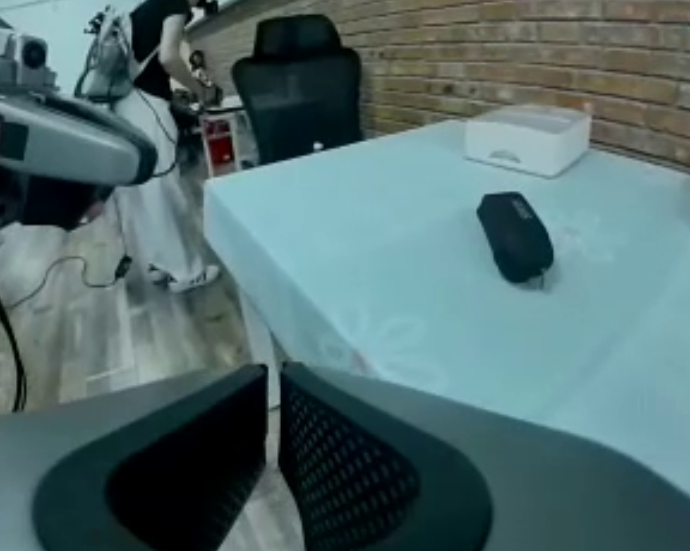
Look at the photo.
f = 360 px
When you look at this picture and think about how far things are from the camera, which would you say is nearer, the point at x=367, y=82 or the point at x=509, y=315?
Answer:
The point at x=509, y=315.
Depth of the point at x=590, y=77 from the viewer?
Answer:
0.73 meters.
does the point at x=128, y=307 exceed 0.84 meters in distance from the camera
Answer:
Yes.
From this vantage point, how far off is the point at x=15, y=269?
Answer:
1.64 meters.
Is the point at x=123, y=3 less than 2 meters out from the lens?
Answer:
No.
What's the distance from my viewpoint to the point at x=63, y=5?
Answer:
2.43 meters.
